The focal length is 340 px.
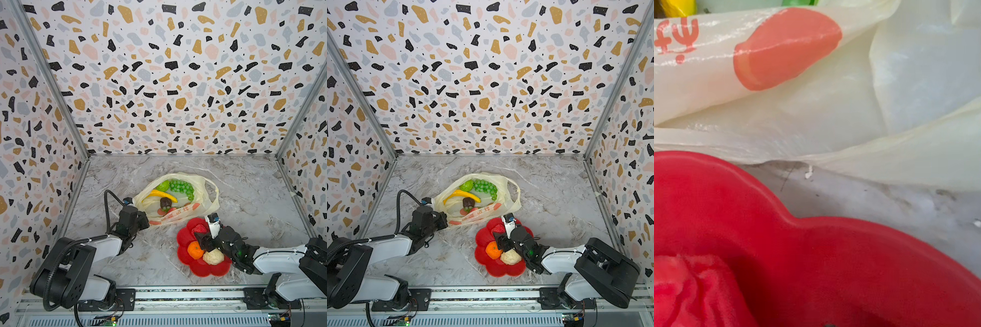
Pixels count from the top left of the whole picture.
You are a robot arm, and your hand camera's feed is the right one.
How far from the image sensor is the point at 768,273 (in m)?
0.13

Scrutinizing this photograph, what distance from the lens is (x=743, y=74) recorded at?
0.486 feet

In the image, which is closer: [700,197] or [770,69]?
[700,197]

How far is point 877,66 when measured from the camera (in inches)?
6.31

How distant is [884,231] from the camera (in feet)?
0.40

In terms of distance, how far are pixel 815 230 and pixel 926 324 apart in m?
0.04

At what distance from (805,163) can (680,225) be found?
3.22 inches

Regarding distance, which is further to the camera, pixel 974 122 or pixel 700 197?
pixel 974 122

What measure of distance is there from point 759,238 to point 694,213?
2.6 cm

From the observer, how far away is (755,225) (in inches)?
4.81

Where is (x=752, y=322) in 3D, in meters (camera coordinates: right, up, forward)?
(-0.019, -0.043, 0.099)

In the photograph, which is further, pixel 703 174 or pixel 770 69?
pixel 770 69

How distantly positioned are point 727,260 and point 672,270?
0.131 ft

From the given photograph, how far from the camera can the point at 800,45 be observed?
0.476 ft

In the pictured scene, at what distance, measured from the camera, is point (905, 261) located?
119mm

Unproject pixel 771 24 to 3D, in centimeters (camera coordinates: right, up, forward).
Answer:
(-1.9, 5.4, 14.2)

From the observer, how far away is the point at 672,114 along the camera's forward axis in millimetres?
155
